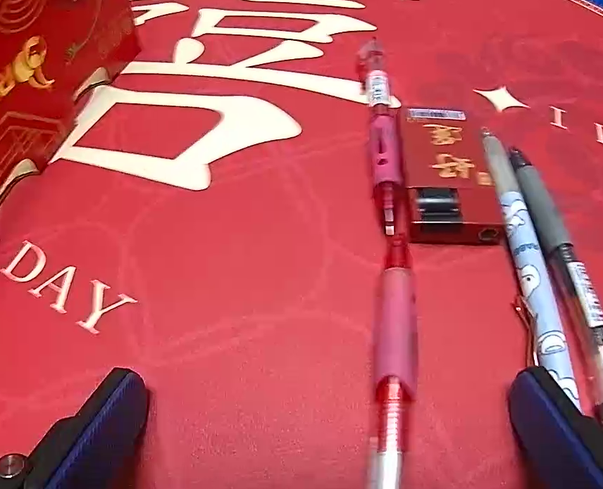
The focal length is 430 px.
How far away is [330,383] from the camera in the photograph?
11.5 cm

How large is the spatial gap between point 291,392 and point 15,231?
137 mm

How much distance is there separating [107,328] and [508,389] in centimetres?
12.5

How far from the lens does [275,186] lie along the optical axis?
0.536ft

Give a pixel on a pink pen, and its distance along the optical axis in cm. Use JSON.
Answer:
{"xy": [377, 122], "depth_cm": 17.0}

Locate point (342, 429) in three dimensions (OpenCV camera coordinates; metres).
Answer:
(0.010, 0.049, 0.107)

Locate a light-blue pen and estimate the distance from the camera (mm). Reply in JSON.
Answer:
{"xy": [525, 254], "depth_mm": 128}

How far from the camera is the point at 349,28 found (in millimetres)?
252

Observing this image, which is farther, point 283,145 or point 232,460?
point 283,145

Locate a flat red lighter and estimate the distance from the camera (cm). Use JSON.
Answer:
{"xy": [446, 173], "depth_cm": 14.9}

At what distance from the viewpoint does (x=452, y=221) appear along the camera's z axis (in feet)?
0.443

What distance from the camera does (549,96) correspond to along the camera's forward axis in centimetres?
20.3

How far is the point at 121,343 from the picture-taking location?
0.412 ft

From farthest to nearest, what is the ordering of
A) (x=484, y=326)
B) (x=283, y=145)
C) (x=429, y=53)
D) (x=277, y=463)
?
(x=429, y=53) → (x=283, y=145) → (x=484, y=326) → (x=277, y=463)

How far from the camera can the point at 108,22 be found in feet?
0.684

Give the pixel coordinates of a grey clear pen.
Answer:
[574, 275]

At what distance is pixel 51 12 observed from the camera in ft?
0.518

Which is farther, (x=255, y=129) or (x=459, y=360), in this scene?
(x=255, y=129)

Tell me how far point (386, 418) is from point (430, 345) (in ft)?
0.091

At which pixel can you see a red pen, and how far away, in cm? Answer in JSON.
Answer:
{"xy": [390, 380], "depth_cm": 10.6}

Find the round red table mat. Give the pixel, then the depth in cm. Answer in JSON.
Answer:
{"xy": [232, 262], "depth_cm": 14.2}

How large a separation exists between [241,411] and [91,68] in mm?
197

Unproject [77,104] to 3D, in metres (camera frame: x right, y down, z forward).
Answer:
(-0.122, -0.075, 0.203)
